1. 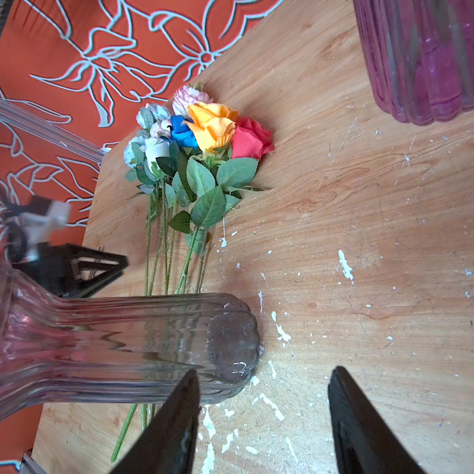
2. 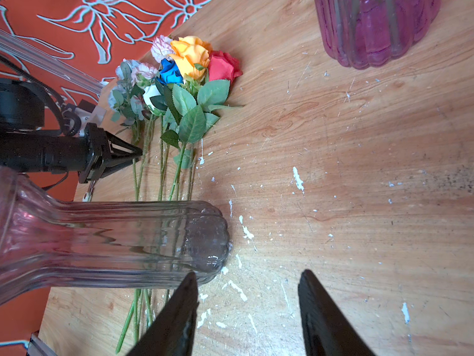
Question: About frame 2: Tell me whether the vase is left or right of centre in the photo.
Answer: right

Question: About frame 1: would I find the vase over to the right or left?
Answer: right

